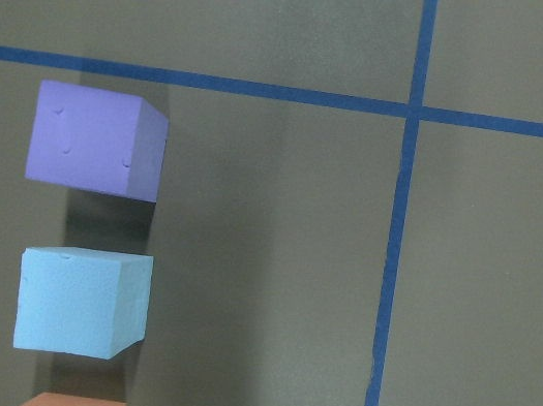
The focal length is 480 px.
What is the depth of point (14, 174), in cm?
34.2
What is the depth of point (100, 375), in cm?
34.8
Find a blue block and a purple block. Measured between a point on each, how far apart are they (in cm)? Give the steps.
Blue block: at (84, 297), depth ≈ 27.9 cm
Purple block: at (98, 139), depth ≈ 28.2 cm
Gap across the image ≈ 9.3 cm
Depth gap = 28.2 − 27.9 = 0.3 cm
Distance = √(gap across the image² + depth gap²) = √(9.3² + 0.3²) = 9.3 cm
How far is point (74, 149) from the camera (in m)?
0.281
